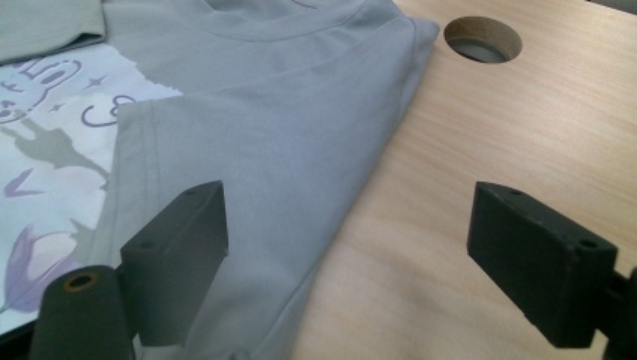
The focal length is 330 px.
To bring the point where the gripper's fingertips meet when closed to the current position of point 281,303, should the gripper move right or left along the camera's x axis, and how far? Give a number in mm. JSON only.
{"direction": "left", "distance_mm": 23}

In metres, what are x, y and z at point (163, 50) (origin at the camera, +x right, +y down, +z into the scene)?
(-0.100, -0.083, 0.209)

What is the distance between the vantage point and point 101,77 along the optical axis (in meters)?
0.20

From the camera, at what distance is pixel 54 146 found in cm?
16.6

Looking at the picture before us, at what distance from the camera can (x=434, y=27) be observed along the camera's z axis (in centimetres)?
20.3

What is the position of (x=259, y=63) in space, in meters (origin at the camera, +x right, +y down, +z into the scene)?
(-0.036, -0.071, 0.201)

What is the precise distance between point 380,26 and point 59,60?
207mm

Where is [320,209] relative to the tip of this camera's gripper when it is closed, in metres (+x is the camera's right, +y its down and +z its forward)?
(-0.008, 0.007, 0.037)

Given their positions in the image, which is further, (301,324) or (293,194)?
(293,194)

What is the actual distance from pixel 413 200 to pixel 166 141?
0.13 meters

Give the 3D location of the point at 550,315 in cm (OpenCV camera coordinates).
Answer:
(5.0, 2.9, 7.0)

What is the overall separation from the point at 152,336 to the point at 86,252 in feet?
0.29

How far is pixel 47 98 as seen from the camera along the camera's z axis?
0.614 ft

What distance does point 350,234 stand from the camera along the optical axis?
0.14m

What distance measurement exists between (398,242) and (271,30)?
162 millimetres

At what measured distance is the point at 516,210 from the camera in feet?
0.26

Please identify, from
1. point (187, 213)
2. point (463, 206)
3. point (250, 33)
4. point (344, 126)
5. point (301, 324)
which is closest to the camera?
point (187, 213)

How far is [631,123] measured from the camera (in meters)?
0.17

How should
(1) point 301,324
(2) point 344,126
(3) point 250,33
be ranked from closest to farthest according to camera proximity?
(1) point 301,324
(2) point 344,126
(3) point 250,33

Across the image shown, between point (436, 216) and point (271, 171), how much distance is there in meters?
0.08

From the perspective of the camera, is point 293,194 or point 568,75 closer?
point 293,194

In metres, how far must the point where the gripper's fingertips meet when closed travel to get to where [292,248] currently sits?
0.04

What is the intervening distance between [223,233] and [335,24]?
175 millimetres

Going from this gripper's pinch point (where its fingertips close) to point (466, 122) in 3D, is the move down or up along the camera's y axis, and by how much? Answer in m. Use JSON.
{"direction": "up", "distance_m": 0.038}

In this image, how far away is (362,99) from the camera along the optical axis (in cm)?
18.4

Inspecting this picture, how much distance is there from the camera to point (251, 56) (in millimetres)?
205
